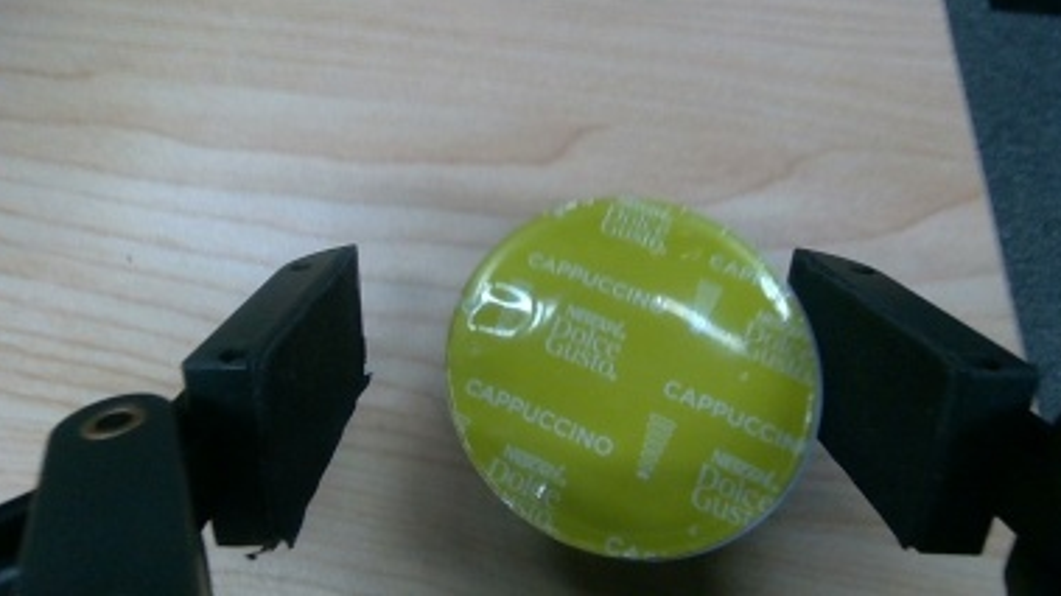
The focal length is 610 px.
**Question:** What depth would a depth sensor at the camera report for the green lid?
**Answer:** 8.8 centimeters

**Question:** How wide do my fingers need to spread to hold the green lid?
**Answer:** 5.0 centimeters

